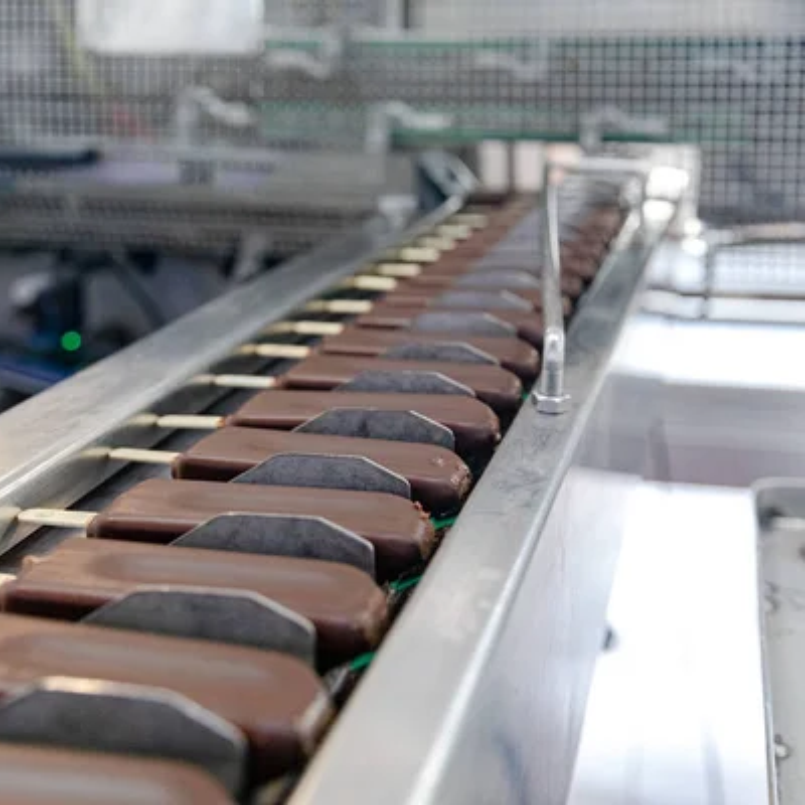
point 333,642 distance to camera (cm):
56.0
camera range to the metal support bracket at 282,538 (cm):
61.2
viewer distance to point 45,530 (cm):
68.4
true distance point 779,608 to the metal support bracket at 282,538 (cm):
37.8
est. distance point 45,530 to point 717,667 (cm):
32.6
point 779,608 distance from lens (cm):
91.4
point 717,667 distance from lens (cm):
87.1
